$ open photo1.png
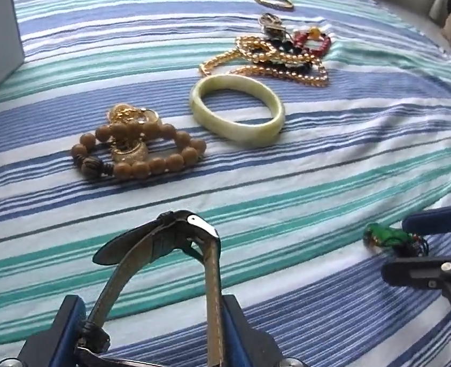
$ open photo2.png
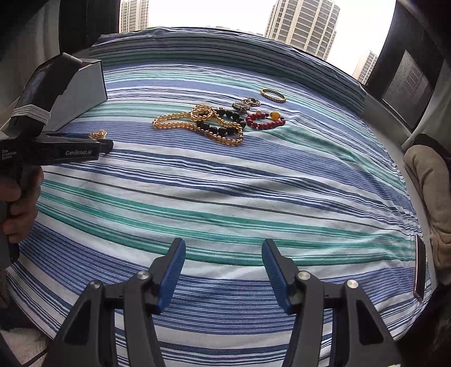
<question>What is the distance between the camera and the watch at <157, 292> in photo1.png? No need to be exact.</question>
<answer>157 millimetres.</answer>
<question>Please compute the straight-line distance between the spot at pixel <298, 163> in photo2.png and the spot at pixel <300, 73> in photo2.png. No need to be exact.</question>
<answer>472 millimetres.</answer>
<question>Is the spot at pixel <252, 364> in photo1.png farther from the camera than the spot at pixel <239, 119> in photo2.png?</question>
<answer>No.</answer>
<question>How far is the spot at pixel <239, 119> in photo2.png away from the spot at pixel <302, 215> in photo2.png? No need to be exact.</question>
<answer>176 millimetres.</answer>
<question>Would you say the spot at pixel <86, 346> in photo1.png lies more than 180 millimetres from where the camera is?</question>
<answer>No.</answer>
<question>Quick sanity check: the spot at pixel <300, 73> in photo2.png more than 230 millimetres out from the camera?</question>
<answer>Yes.</answer>
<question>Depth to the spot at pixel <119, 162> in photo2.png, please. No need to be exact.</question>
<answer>187 millimetres.</answer>
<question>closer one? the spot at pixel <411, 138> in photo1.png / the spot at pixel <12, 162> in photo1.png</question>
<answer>The spot at pixel <12, 162> in photo1.png.</answer>
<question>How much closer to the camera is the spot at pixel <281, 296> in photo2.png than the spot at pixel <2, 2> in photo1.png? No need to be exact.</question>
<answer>131 millimetres.</answer>
